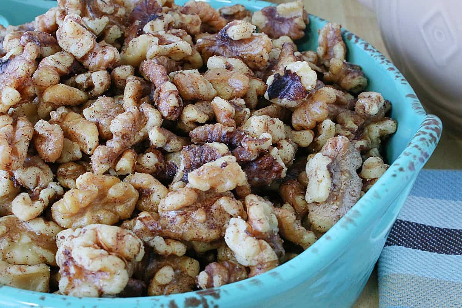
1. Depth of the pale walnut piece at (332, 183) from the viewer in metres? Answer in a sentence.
The depth of the pale walnut piece at (332, 183) is 0.210 m.
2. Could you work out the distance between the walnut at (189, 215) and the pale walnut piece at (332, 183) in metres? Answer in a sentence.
Between the walnut at (189, 215) and the pale walnut piece at (332, 183), the distance is 0.042 m.
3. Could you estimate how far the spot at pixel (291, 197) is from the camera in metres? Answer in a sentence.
From where the picture was taken, the spot at pixel (291, 197) is about 0.211 m away.
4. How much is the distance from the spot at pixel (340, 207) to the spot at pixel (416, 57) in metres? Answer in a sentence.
The spot at pixel (340, 207) and the spot at pixel (416, 57) are 0.082 m apart.
